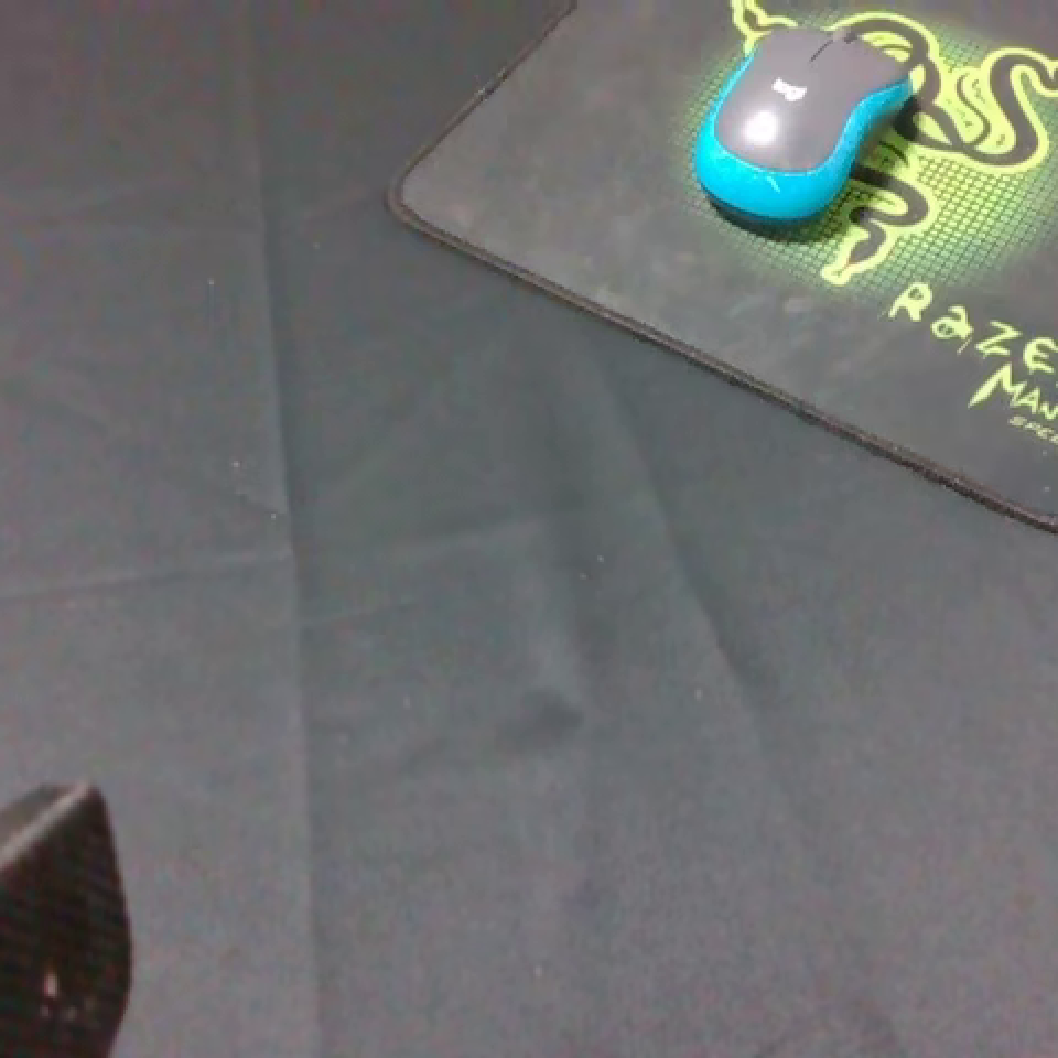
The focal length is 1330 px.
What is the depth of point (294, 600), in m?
0.386
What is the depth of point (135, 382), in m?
0.430
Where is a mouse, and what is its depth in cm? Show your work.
Position in the image: (801, 124)
Edge pixels: (731, 74), (851, 164)
Apparent size = √((851 − 731)² + (164 − 74)²) = 150 px
Physical size ≈ 5.1 cm
Distance from the camera = focal length × physical size ÷ apparent size = 1330 × 5.1 ÷ 150 = 45.2 cm
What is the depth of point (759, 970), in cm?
33.1
